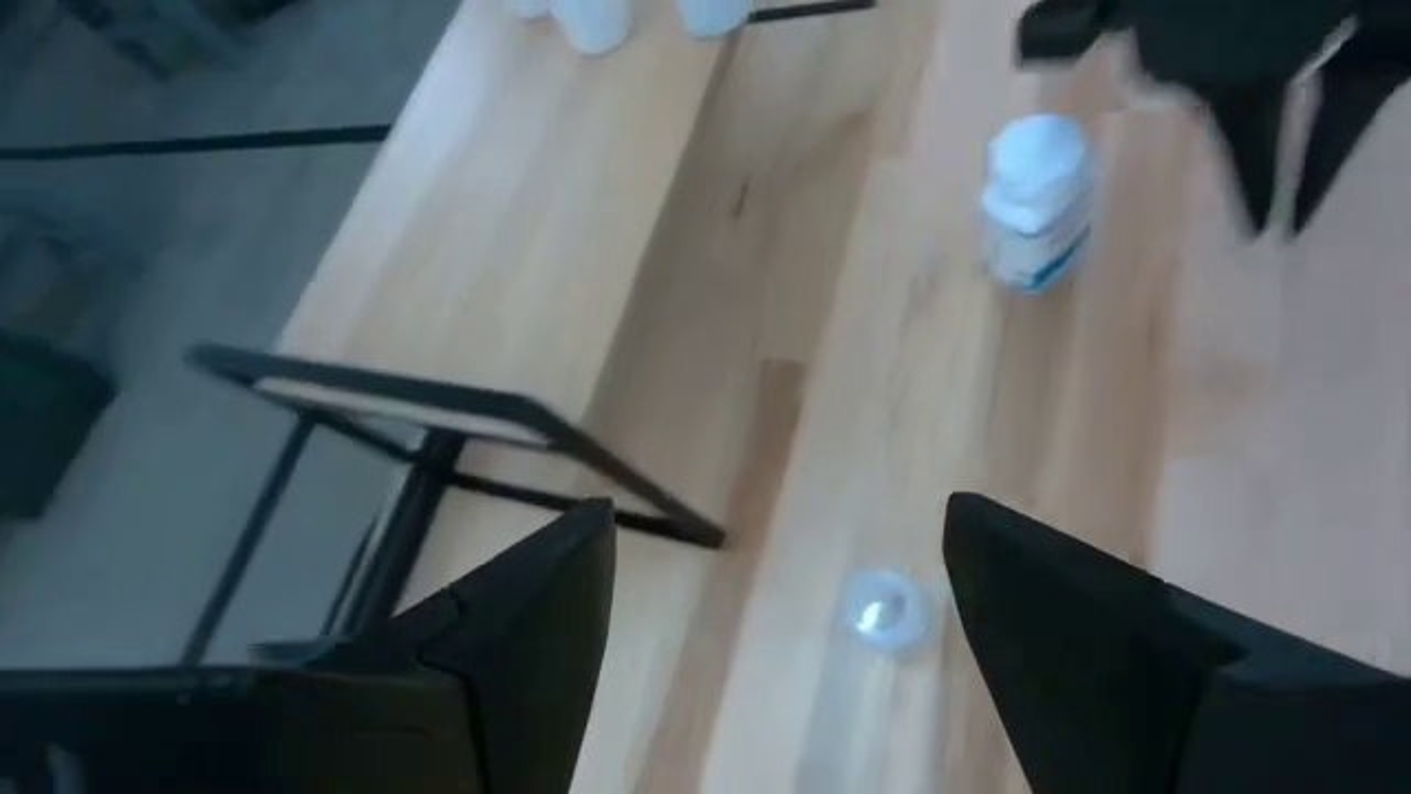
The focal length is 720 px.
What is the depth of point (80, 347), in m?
2.458
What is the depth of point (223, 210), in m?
2.494
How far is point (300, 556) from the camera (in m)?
1.729
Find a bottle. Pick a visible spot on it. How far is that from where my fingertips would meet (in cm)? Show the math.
Where the fingertips would meet: at (778, 529), depth ≈ 11.0 cm
Bottle: at (1037, 201), depth ≈ 32.5 cm
Forward = object depth − fingertip depth = 32.5 − 11.0 = 21.5 cm
Right of the fingertips ≈ 13.8 cm
Down from the fingertips ≈ -11.2 cm
Straight-line distance = √(forward² + right² + down²) = √(21.5² + 13.8² + (-11.2)²) = 27.9 cm
